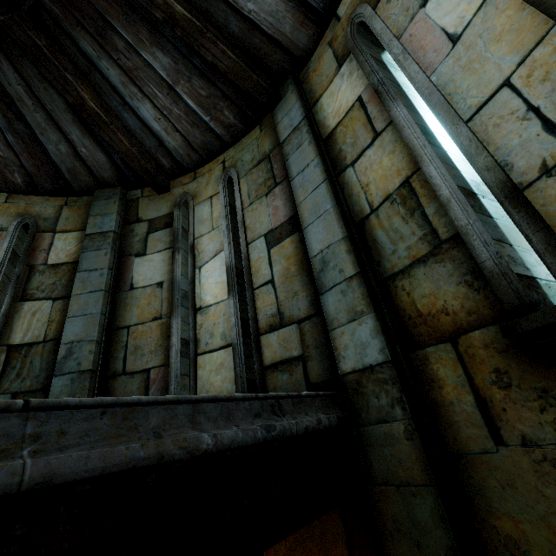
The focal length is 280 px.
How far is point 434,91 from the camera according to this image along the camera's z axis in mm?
2051

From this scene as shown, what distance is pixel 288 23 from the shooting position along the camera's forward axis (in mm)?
3408

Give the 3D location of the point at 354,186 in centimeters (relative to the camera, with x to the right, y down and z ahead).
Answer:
(75, -90, 272)

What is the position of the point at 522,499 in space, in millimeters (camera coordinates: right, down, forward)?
(1247, 1128, 1418)

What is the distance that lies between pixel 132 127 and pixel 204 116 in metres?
1.09

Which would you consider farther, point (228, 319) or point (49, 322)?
point (49, 322)

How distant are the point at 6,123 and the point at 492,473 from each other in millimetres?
6355

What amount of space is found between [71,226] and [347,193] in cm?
467

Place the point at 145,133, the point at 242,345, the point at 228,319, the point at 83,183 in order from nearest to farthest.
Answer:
the point at 242,345 → the point at 228,319 → the point at 145,133 → the point at 83,183

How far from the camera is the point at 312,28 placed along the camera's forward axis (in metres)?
3.48

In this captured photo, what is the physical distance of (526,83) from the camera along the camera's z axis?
1.57m

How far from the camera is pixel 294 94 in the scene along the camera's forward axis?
3693mm

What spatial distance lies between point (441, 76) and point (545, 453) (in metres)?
2.46

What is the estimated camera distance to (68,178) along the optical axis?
4738 millimetres

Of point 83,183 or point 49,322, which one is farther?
point 83,183

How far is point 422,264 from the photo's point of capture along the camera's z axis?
2039 millimetres

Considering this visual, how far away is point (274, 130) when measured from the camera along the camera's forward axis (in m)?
4.10

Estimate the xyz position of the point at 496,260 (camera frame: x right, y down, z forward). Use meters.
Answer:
(1.28, -0.10, 1.63)

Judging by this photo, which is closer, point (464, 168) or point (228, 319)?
point (464, 168)

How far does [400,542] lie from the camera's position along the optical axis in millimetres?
1688

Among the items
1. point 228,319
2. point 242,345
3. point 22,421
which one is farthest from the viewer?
point 228,319

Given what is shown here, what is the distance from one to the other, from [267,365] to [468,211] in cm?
221

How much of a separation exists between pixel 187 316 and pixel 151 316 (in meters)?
0.49
